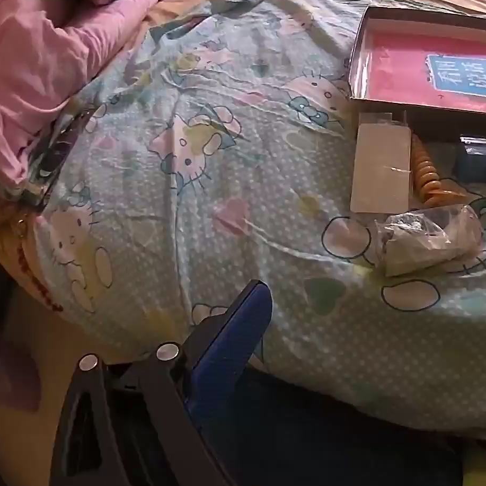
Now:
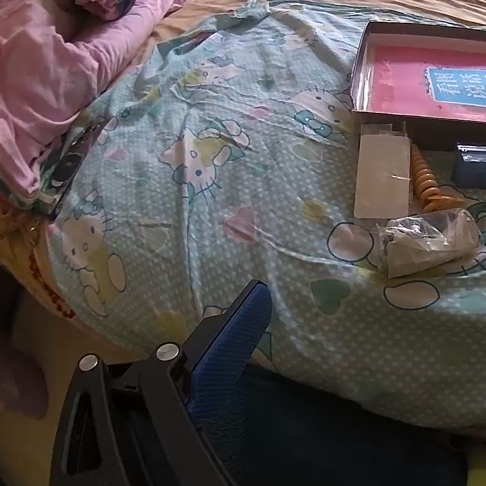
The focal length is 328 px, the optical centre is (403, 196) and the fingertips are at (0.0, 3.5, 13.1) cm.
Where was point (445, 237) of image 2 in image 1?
[447, 234]
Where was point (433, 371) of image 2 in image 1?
[431, 374]
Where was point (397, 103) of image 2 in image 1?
[397, 91]
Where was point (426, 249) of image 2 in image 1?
[427, 247]
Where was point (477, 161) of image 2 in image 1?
[481, 154]
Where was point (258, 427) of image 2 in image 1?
[249, 432]
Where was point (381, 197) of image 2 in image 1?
[379, 191]
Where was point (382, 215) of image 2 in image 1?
[380, 210]
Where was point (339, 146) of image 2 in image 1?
[336, 135]
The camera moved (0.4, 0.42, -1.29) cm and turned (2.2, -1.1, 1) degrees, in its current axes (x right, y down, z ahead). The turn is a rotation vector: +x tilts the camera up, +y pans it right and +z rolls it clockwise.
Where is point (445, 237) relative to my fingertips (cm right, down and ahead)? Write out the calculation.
Same point in image 1: (447, 234)
Lens distortion: small
With the camera's turn undone = (447, 234) rotated by (-2.2, 1.1, -1) degrees = (454, 246)
Parallax in x = 454 - 445 = 9 px, too small to triangulate
Estimated depth ~ 21.3 cm
Right of the camera = (x - centre x) * depth / focal length = (445 - 403) * 21.3 / 328 = 2.7 cm
Down from the camera = (y - centre y) * depth / focal length = (237 - 196) * 21.3 / 328 = 2.7 cm
Offset = (right, down, depth) - fingertips = (2.7, 2.7, 21.3) - (0.0, 3.5, 13.1) = (2.7, -0.8, 8.2) cm
Would closing now pinch that exact spot? no
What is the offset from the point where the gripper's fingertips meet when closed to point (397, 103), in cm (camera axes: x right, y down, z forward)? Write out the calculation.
Same point in image 1: (397, 91)
Lens distortion: small
With the camera's turn undone = (397, 91) rotated by (-2.2, 1.1, -1) degrees = (402, 105)
Parallax in x = 402 - 397 = 5 px, too small to triangulate
Estimated depth ~ 33.7 cm
Right of the camera ~ -0.6 cm
Down from the camera ~ -9.8 cm
Offset = (right, down, depth) - fingertips = (-0.6, -9.8, 33.7) - (0.0, 3.5, 13.1) = (-0.6, -13.3, 20.6) cm
Would closing now pinch that exact spot? no
